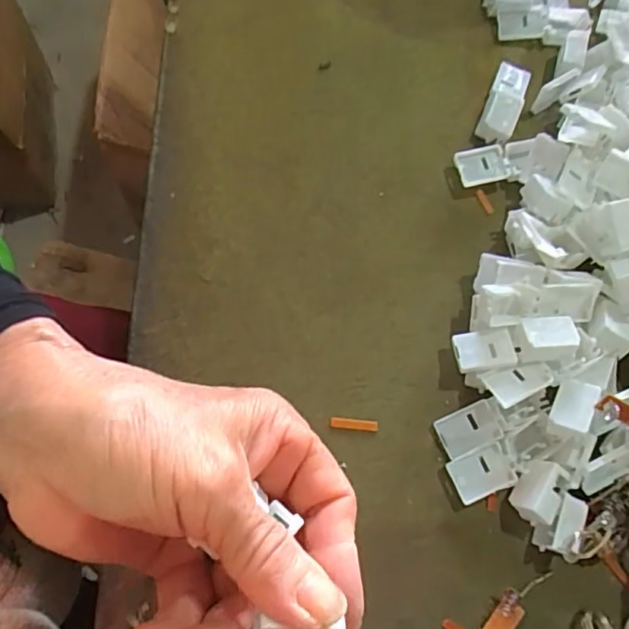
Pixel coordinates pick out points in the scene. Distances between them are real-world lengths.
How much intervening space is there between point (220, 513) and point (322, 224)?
0.556 feet

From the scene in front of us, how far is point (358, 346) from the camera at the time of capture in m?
0.273

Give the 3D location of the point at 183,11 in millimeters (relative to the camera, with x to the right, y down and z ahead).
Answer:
(-74, -171, 319)

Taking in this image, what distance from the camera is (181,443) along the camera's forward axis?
166 millimetres

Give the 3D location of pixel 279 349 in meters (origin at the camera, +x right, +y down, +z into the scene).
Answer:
(-0.017, 0.017, 0.268)

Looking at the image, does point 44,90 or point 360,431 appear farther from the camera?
point 44,90

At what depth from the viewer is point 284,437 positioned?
197 millimetres

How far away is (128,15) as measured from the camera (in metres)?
0.832

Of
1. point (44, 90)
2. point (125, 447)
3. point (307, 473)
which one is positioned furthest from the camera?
point (44, 90)

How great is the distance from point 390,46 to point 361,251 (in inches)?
5.31

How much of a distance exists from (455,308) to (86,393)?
18.5 cm

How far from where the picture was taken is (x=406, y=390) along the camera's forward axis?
0.891 ft

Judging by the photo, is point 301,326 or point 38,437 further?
point 301,326

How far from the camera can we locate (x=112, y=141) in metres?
0.735

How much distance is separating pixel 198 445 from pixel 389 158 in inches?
7.96

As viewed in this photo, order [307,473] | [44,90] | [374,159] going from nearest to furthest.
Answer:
[307,473] → [374,159] → [44,90]

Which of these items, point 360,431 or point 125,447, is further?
point 360,431

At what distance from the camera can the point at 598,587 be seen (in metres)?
0.256

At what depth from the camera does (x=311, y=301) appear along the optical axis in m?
0.278

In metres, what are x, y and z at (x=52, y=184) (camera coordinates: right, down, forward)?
(-0.457, -0.226, 0.984)

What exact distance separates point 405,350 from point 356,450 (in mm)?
54

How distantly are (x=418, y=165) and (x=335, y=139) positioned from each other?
0.048m

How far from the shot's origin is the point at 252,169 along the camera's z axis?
0.966 ft
